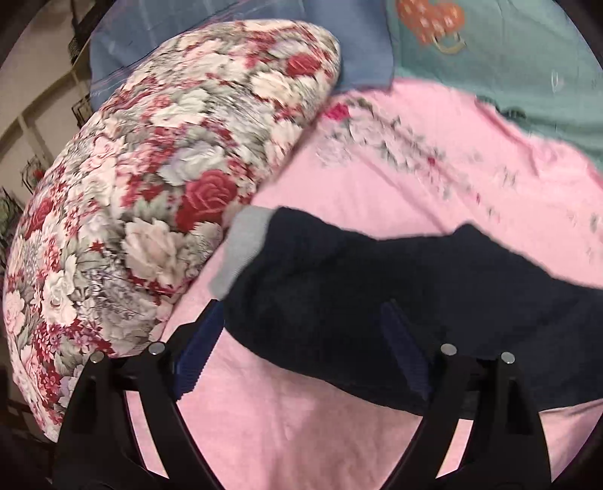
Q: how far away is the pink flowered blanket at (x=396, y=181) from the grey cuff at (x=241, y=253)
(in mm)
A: 215
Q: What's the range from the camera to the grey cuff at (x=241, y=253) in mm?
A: 208
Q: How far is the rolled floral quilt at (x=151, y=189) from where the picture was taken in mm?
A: 196
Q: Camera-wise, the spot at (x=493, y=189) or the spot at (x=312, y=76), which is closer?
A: spot at (x=493, y=189)
